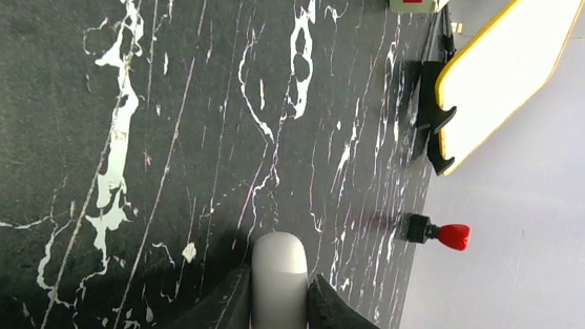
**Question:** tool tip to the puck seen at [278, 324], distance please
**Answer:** 18 millimeters.

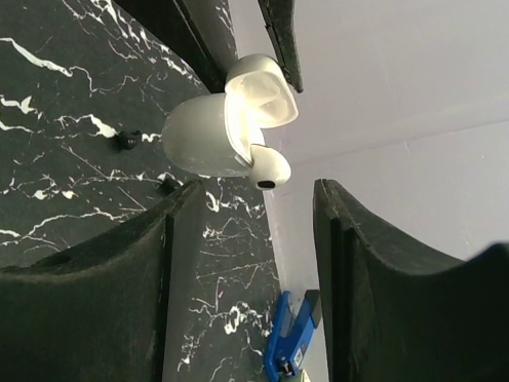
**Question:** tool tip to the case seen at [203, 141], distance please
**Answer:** 29 millimeters.

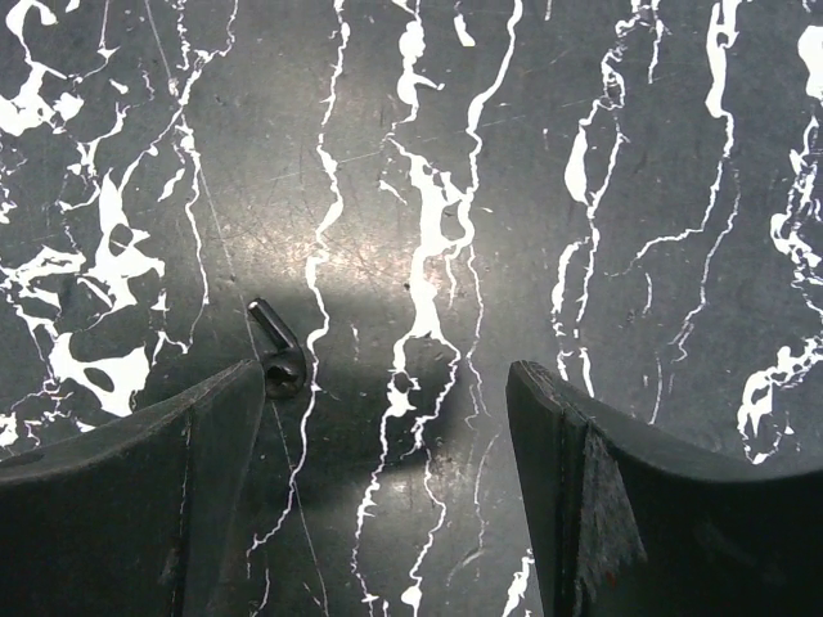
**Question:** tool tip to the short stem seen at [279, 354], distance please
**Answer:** 39 millimeters.

